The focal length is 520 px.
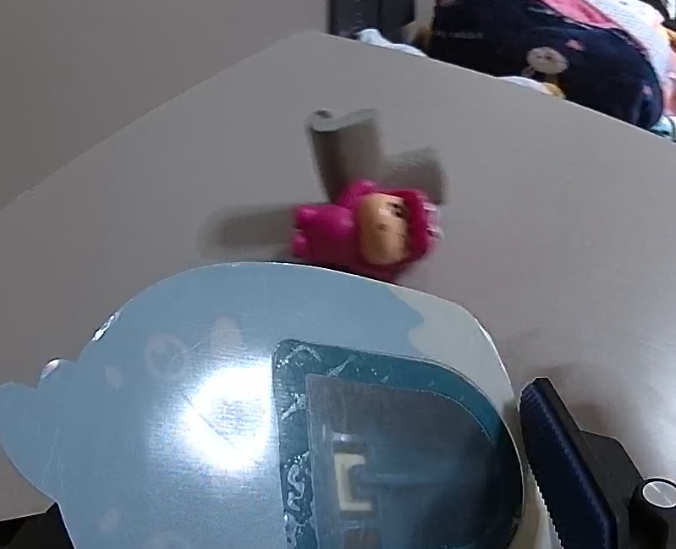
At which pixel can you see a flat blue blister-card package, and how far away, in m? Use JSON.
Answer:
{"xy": [283, 477], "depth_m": 0.075}

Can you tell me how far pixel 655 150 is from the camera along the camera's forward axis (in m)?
0.328

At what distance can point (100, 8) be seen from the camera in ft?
0.951

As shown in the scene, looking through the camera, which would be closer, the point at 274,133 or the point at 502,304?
the point at 502,304

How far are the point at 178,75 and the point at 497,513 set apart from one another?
38.8 cm

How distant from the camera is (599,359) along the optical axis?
209mm

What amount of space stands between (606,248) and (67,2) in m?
0.357

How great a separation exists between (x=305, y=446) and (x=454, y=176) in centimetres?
25.1

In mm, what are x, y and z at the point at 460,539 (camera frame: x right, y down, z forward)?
(22, 49, 85)

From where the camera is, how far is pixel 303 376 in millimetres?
86

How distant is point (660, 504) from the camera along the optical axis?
0.066 meters

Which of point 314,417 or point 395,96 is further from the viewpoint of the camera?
point 395,96

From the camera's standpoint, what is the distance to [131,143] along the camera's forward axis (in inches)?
13.38

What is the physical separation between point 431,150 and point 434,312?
6.53 inches

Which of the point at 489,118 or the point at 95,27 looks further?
the point at 489,118

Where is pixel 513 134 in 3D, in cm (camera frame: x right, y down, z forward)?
(12.1, -9.8, 33.9)

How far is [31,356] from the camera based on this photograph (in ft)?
0.705

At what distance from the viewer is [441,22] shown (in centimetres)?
57.7
